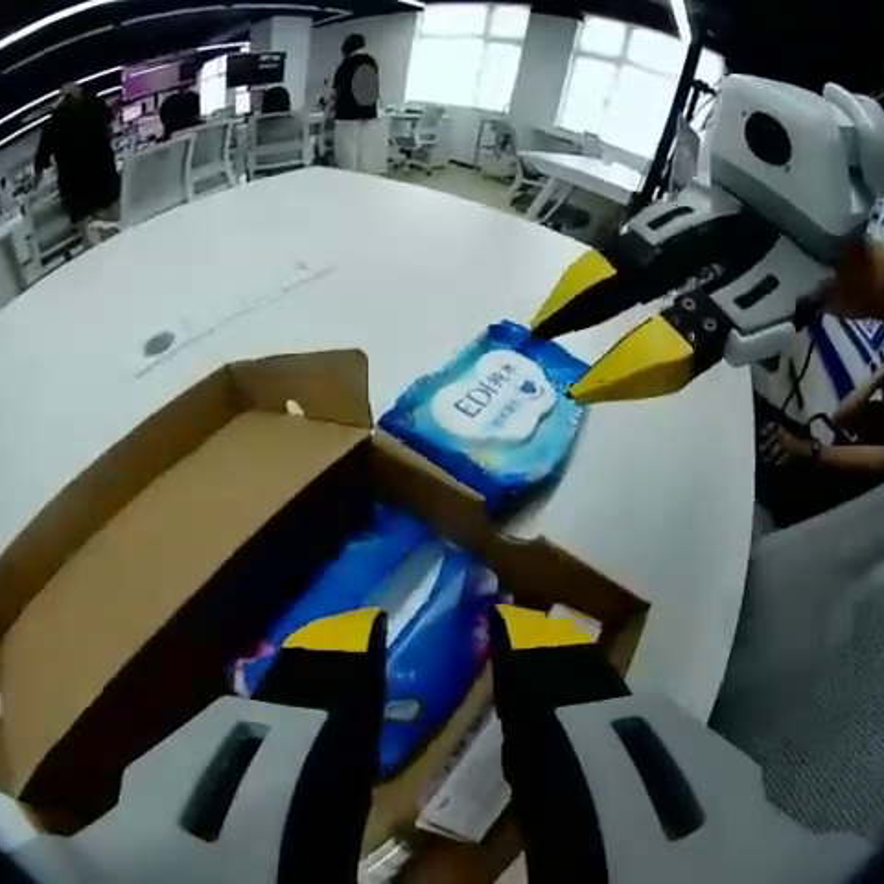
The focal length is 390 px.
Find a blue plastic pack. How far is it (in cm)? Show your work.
Location: (490, 418)
Edge pixels: (447, 367), (566, 459)
Span in the image = sqrt((566 - 447)^2 + (459 - 367)^2) = 150 px
Physical span ≈ 11.3 cm
Depth = focal length * physical span / span in the image = 390 * 11.3 / 150 = 29.4 cm
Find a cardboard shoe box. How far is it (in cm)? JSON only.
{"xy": [126, 606], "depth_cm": 11.8}
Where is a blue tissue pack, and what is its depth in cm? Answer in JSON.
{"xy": [437, 593], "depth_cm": 16.5}
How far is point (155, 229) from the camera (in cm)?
55.4
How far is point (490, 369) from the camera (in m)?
0.305
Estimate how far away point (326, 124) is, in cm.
251.1
